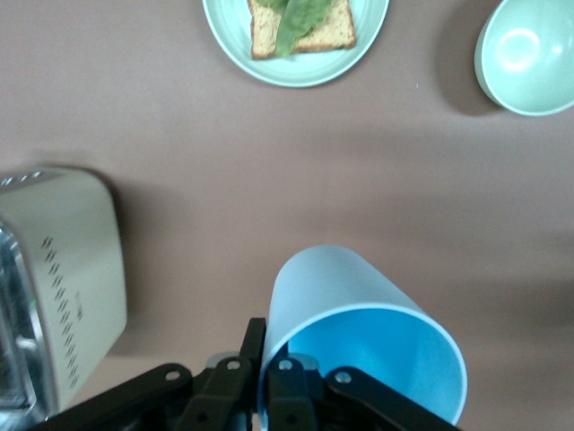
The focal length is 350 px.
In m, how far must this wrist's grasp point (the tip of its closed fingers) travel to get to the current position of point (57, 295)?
0.27

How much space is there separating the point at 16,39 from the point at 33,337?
0.33 metres

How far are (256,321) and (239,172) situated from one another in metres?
0.31

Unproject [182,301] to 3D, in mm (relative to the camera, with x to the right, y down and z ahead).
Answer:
(-155, 118, 501)

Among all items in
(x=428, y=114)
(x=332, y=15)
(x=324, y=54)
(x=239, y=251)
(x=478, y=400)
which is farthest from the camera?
(x=478, y=400)

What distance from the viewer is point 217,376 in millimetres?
110

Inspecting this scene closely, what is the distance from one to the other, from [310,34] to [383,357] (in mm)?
336

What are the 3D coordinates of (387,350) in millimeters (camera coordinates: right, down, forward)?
(50, 67, 178)

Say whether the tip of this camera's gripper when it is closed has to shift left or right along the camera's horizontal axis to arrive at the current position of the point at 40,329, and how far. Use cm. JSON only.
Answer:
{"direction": "left", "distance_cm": 21.5}

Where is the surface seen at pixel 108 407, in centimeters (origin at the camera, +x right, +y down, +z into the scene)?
(-5.0, 5.2, 9.5)

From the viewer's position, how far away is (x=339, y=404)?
106 millimetres

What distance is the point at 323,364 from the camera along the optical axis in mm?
194

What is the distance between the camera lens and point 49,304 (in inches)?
12.59

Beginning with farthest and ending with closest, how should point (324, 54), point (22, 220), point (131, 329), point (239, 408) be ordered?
point (131, 329) → point (324, 54) → point (22, 220) → point (239, 408)

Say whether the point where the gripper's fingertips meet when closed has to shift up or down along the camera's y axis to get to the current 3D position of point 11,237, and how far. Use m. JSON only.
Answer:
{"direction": "up", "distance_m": 0.047}

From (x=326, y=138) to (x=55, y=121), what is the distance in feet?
1.10

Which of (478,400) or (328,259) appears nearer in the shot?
(328,259)

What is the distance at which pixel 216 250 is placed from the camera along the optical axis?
18.75 inches

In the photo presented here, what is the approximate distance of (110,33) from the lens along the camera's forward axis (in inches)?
15.55

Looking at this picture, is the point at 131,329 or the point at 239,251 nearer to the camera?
the point at 239,251

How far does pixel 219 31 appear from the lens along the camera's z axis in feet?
1.23

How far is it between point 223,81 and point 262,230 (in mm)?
192

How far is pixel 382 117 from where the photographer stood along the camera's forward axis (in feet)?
1.39

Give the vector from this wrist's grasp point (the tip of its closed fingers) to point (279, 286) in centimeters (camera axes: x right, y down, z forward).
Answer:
(0.5, -2.7, 1.6)

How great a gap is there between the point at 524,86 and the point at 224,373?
0.45 m

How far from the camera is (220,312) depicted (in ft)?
1.66
